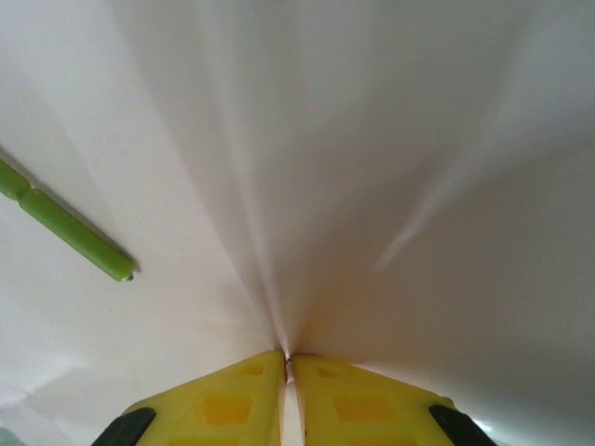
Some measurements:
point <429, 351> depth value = 7.3 centimetres.
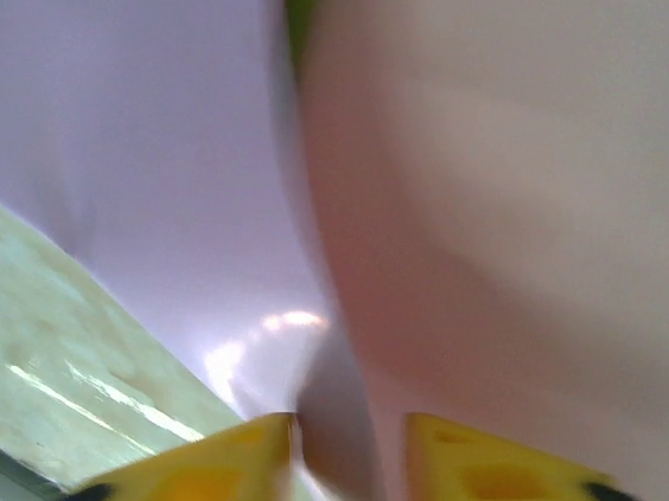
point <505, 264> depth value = 9.8 centimetres.
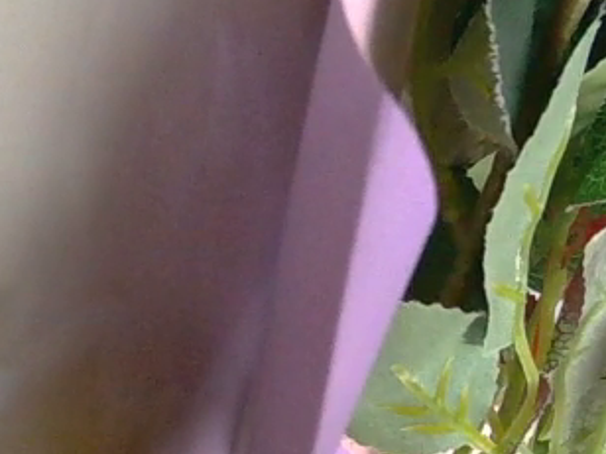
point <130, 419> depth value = 8.1 centimetres.
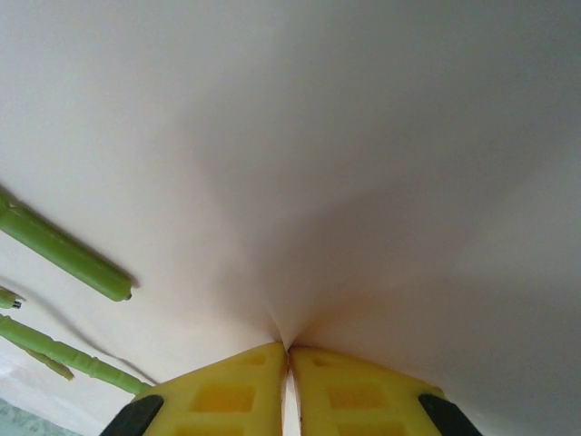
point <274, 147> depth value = 5.1 centimetres.
